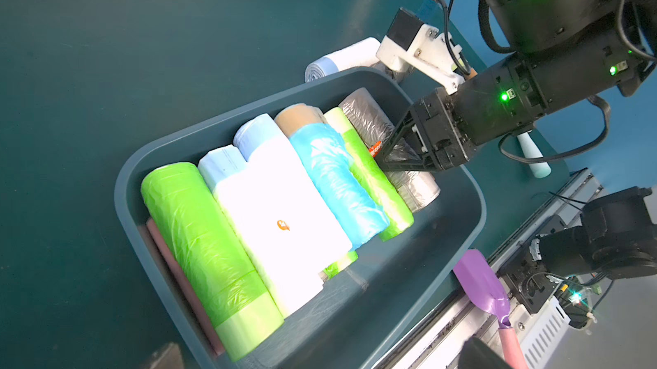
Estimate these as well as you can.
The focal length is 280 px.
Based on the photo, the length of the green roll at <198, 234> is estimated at 0.142 m.
